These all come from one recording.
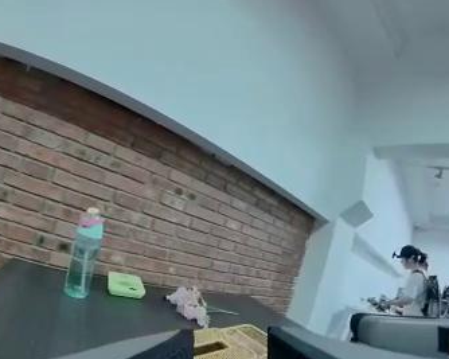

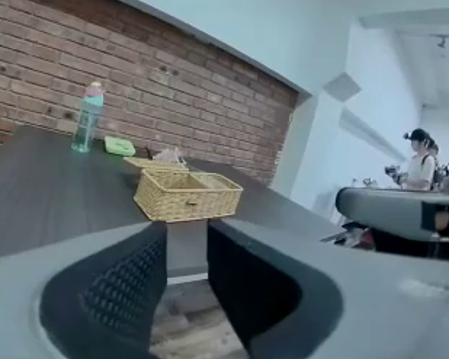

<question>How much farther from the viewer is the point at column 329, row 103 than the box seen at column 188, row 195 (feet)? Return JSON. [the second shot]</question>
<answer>{"answer_ft": 3.5}</answer>
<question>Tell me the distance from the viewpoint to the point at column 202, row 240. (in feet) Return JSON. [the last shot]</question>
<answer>{"answer_ft": 1.7}</answer>
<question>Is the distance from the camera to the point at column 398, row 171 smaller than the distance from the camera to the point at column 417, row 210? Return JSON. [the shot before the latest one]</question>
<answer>{"answer": true}</answer>
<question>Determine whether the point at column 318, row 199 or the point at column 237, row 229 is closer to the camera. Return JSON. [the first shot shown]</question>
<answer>{"answer": "point at column 237, row 229"}</answer>
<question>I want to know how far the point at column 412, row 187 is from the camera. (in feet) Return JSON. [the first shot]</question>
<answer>{"answer_ft": 10.5}</answer>
